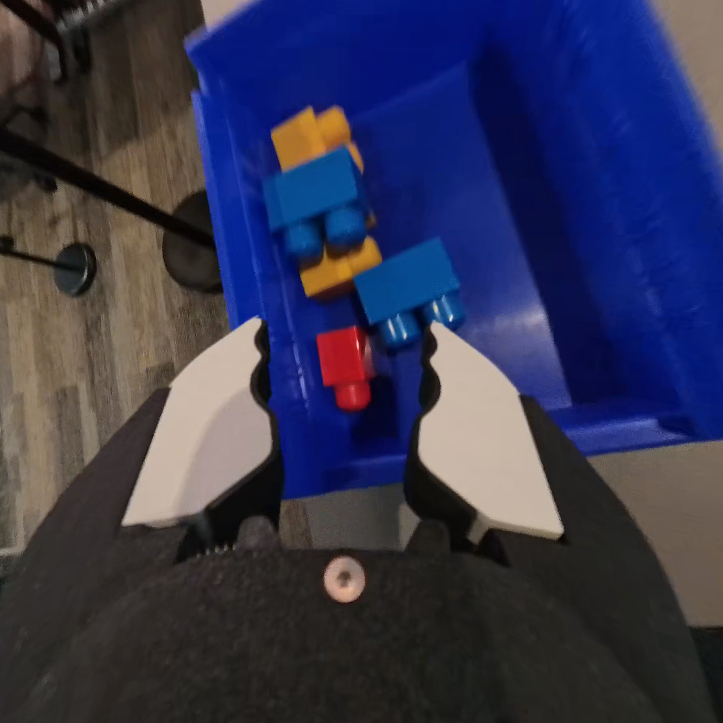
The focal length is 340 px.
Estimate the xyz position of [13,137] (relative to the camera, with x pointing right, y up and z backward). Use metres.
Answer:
(-0.705, 0.456, -0.631)

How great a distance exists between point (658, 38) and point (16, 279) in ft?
7.685

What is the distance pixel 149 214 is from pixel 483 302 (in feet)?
3.463

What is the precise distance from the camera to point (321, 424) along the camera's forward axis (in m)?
0.227

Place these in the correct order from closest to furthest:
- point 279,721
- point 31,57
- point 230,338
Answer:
1. point 279,721
2. point 230,338
3. point 31,57

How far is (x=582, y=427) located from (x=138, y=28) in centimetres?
223.8

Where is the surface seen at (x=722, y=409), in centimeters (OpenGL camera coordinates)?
(15.1, -1.9, -14.8)

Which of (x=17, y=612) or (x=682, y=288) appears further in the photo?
(x=682, y=288)

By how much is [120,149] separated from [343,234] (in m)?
1.800

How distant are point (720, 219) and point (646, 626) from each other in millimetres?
146

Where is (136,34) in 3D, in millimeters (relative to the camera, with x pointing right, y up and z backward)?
(-1004, 1463, -1392)

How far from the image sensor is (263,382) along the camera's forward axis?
0.099 meters

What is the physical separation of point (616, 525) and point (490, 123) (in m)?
0.272

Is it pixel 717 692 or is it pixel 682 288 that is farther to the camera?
pixel 717 692

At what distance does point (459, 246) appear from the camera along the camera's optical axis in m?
0.243

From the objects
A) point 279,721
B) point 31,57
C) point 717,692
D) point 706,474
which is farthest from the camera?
point 31,57

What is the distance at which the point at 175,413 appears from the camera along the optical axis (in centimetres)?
8.1

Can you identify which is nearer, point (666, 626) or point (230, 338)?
point (666, 626)

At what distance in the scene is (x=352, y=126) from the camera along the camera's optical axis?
0.272 meters

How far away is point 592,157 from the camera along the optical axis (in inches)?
7.09

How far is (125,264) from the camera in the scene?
135.9 centimetres

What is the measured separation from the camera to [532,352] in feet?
0.749

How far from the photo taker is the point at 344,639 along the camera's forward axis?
4.5cm
